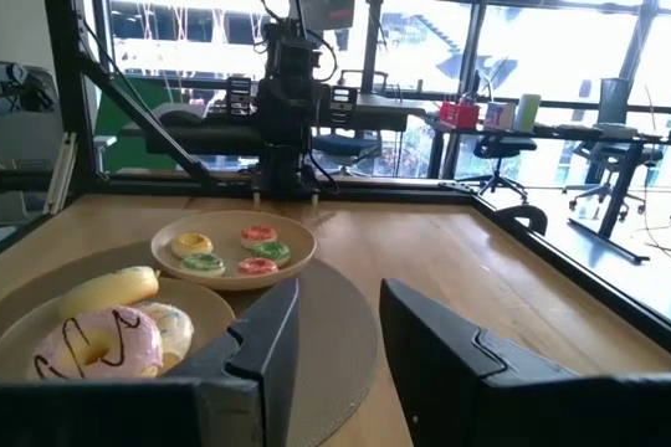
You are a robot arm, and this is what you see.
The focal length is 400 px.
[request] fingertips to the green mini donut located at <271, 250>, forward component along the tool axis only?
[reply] 13.8 inches.
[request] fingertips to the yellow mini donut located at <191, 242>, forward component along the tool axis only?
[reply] 14.3 inches.
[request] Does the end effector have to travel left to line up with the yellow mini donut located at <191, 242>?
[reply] Yes.
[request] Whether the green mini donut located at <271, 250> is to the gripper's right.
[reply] No.
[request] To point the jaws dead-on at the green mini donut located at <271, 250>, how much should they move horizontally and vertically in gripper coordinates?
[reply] Left 2.2 inches, then down 5.6 inches.
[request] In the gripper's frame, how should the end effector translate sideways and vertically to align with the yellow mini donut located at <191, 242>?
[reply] Left 6.1 inches, then down 5.5 inches.
